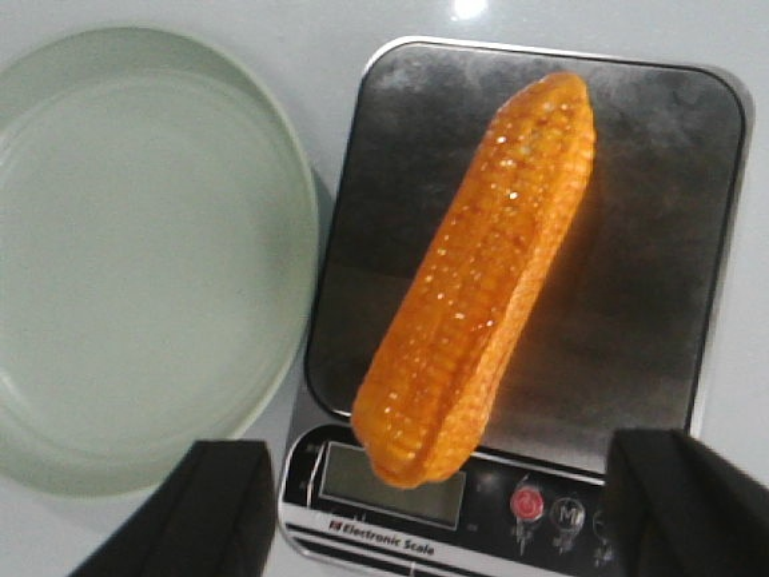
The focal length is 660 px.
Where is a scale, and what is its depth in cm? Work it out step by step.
Position in the image: (509, 534)
Edges: (319, 287), (699, 362)
Size in pixels = sqrt((699 - 319)**2 + (362 - 287)**2) = 387 px
Physical size ~ 13.5 cm
Depth = focal length * physical size / size in pixels = 660 * 13.5 / 387 = 23.0 cm
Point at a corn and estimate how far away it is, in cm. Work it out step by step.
Position in the image: (425, 397)
Edges: (388, 483), (575, 75)
Size in pixels = sqrt((575 - 388)**2 + (483 - 75)**2) = 449 px
Physical size ~ 13.8 cm
Depth = focal length * physical size / size in pixels = 660 * 13.8 / 449 = 20.3 cm
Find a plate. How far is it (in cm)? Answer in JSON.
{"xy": [158, 207], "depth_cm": 29.4}
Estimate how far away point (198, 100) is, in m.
0.290
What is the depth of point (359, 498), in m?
0.251
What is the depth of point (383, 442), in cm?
19.6
